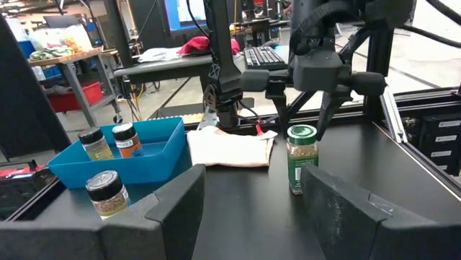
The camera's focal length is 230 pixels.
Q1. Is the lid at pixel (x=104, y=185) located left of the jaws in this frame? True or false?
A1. true

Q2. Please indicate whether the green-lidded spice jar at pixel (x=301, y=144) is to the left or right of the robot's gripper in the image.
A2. right

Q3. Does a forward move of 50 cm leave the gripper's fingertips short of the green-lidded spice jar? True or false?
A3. false

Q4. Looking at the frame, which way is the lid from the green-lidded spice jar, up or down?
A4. down

